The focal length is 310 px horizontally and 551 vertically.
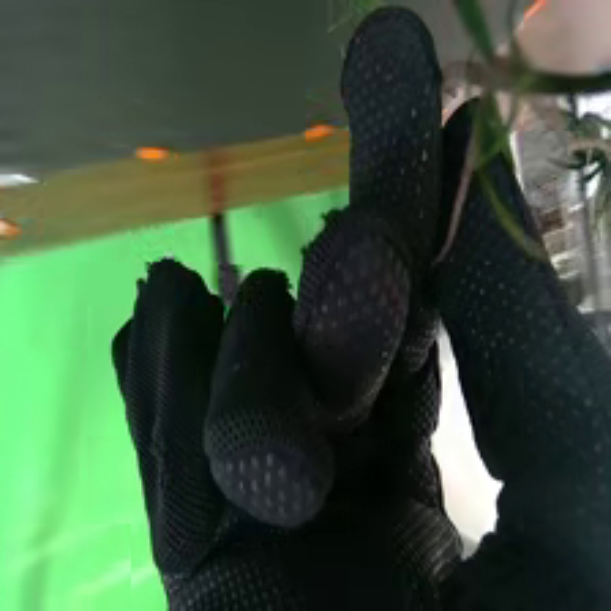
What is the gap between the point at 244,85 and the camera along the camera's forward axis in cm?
22.4

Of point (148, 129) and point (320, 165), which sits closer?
point (148, 129)

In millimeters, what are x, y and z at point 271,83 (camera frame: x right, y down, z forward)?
(-28, -94, 232)

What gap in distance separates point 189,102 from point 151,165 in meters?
0.070

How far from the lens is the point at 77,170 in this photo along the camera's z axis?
0.770 feet

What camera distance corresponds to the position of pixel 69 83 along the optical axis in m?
0.174

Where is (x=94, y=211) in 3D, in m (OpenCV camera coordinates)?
(-0.201, -0.049, 0.287)

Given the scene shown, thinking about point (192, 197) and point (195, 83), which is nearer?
point (195, 83)

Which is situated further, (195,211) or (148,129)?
(195,211)

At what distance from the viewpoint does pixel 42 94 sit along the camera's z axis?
17.5 centimetres

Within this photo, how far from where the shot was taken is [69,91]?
178 mm

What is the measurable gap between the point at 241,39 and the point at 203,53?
2.4cm

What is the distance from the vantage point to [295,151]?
332 mm

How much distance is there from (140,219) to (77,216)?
0.061 metres

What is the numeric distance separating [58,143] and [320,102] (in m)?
0.196

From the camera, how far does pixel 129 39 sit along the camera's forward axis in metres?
0.165

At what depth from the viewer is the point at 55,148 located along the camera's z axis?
21.0 cm

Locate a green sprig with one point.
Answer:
[546, 83]
